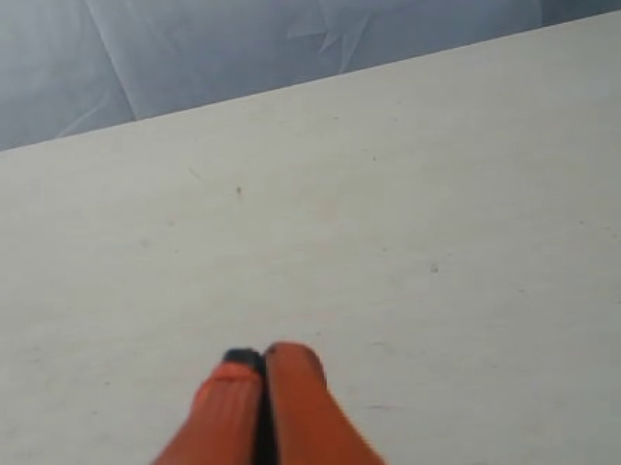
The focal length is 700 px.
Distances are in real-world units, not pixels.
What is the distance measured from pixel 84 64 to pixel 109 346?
1.546 feet

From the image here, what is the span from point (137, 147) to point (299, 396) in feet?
1.84

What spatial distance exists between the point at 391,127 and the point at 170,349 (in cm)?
25.6

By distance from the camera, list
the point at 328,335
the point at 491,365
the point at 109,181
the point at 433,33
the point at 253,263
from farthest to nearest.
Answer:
the point at 433,33, the point at 109,181, the point at 253,263, the point at 328,335, the point at 491,365

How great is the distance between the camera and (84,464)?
346mm

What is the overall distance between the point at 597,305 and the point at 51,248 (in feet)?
1.23

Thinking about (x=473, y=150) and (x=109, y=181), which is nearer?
(x=473, y=150)

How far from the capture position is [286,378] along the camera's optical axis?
10.2 centimetres

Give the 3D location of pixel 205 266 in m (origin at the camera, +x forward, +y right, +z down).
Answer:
(0.457, -0.069, 0.022)

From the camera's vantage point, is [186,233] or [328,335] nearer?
[328,335]

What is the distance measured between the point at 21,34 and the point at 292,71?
305 mm

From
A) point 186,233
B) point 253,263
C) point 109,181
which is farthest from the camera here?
point 109,181

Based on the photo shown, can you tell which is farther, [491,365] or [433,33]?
[433,33]

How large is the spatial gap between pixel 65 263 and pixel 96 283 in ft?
0.15

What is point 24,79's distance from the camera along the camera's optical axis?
0.79 meters

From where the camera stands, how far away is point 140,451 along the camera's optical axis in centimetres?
34.5

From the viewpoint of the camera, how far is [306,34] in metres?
0.77

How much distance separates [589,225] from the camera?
1.342ft

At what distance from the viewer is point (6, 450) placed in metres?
0.36

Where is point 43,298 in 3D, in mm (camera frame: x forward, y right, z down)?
(468, -182, 45)

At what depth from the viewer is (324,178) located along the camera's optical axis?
20.19 inches

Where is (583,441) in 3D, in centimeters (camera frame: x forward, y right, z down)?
(30.1, 11.3, 8.7)

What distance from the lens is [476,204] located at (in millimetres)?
448
